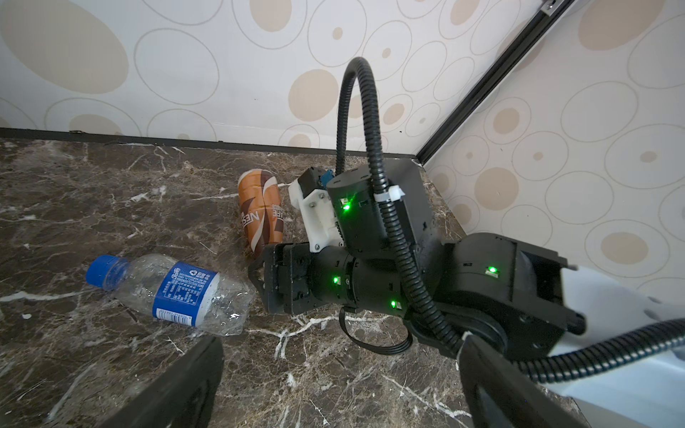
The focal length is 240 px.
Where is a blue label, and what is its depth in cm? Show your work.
Pixel: (186, 281)
Edge pixels: (161, 284), (201, 301)
Apparent size = sqrt((201 - 161)^2 + (301 - 284)^2) = 43 px
Real size: about 4.1 cm
Depth = focal length * real size / apparent size = 240 * 4.1 / 43 = 22.9 cm
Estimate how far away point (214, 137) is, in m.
0.453
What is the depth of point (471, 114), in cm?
65.3
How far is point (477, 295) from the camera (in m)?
0.143
